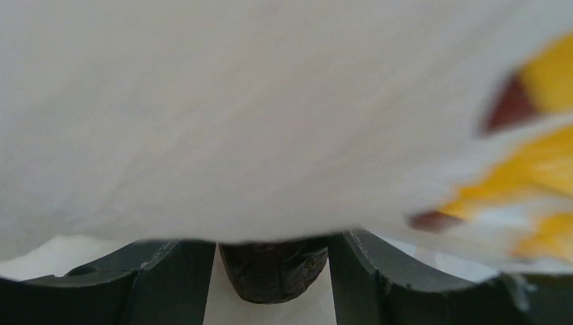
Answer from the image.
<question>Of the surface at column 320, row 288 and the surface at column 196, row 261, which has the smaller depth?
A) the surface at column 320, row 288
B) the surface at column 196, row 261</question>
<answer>B</answer>
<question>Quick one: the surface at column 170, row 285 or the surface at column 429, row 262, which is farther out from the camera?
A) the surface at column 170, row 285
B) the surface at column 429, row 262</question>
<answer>B</answer>
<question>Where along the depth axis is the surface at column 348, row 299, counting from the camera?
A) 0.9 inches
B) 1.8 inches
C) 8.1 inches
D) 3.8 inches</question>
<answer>D</answer>
